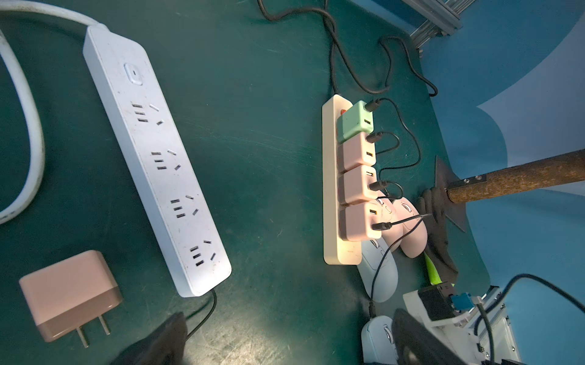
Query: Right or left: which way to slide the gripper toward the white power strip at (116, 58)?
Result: Left
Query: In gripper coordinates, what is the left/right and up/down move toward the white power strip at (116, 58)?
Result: Left: 0.147 metres / up: 0.109 metres
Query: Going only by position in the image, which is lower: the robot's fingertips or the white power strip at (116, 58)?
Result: The robot's fingertips
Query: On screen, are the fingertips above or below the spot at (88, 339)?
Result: Above
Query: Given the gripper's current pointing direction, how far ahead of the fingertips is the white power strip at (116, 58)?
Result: 0.146 metres
